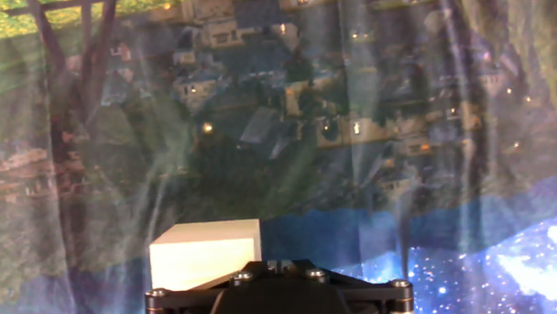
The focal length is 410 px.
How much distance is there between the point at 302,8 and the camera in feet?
0.951

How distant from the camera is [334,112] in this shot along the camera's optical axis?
0.293 metres

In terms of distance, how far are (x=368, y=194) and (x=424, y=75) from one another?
92 millimetres

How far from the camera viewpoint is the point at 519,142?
293 mm

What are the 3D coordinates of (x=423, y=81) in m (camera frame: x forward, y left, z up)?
(0.291, -0.102, 0.053)

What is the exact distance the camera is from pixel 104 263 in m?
0.299

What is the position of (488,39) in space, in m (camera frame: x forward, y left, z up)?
(0.290, -0.147, 0.082)

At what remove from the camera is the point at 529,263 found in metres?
0.296

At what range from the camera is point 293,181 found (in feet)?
0.969

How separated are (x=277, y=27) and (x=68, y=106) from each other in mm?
158

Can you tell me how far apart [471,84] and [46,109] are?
0.300 meters

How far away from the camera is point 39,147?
0.296 metres

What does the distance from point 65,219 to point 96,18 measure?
14.3 cm

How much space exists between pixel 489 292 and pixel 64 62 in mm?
343

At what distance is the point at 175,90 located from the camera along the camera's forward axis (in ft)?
0.963

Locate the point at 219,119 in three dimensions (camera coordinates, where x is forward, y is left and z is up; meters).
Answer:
(0.294, 0.042, 0.026)

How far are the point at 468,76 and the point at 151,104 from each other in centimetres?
22.4

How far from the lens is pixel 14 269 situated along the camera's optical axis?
0.984 feet
